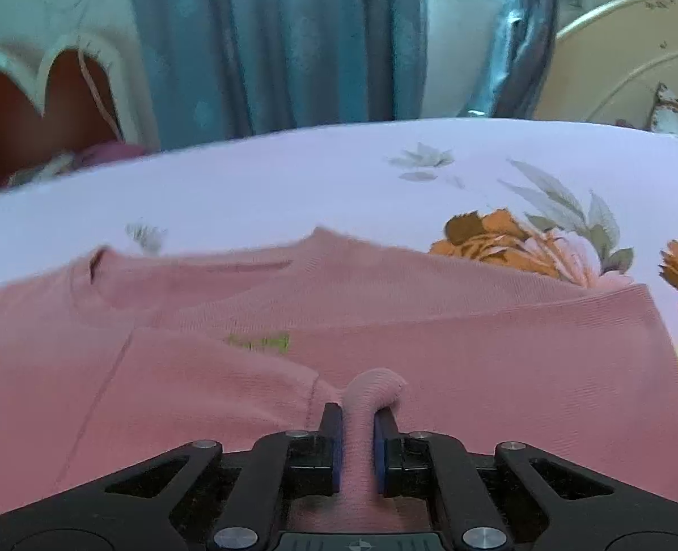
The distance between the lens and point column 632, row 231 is 250 millimetres.
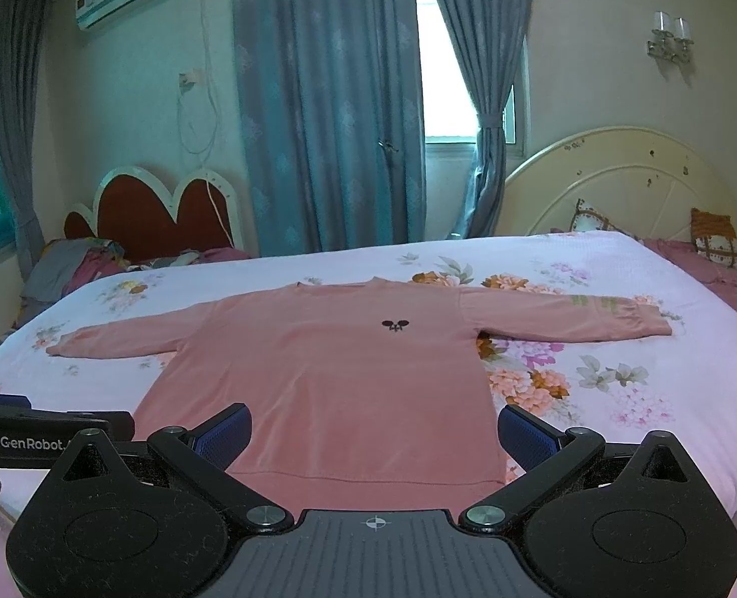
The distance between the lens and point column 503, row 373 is 484 millimetres.
